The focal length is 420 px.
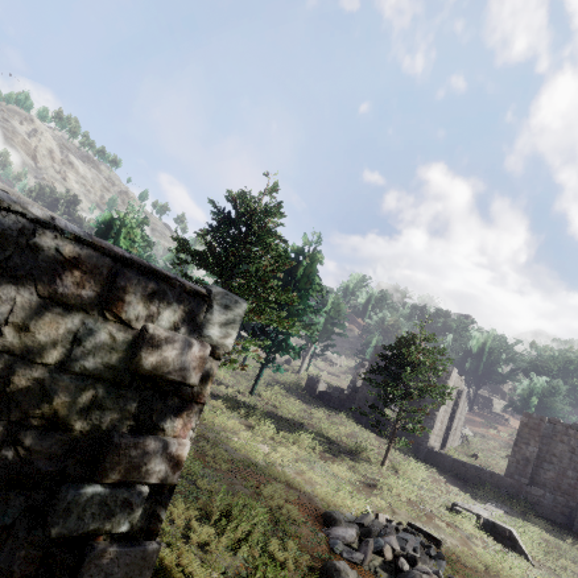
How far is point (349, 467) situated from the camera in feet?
62.7

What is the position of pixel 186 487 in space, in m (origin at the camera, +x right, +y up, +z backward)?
(-2.63, -5.12, -10.17)

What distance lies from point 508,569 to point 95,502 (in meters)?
15.7

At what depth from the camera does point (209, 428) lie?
16.2 meters

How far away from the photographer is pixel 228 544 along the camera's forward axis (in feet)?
26.6

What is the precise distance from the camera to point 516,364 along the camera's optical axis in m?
62.4

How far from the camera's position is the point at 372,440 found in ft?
85.8

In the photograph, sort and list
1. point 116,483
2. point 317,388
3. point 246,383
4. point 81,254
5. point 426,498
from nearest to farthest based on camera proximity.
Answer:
point 81,254, point 116,483, point 426,498, point 246,383, point 317,388

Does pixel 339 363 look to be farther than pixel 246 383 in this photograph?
Yes

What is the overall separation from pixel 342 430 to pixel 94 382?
967 inches

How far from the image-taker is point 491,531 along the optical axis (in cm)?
1773

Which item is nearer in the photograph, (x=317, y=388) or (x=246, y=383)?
(x=246, y=383)

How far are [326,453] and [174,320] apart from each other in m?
18.2

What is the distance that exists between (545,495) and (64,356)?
30334 millimetres

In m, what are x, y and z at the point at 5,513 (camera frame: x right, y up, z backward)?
(-1.85, -1.47, -2.49)

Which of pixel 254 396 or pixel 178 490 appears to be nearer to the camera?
pixel 178 490

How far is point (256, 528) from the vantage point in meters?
8.95

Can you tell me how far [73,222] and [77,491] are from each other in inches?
3352

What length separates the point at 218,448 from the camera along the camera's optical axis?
13549mm

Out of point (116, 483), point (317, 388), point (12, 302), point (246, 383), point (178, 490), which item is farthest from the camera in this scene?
point (317, 388)

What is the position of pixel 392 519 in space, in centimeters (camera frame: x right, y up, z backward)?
(376, -844, -1479)

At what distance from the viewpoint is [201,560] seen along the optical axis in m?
7.35

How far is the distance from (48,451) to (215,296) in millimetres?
1700
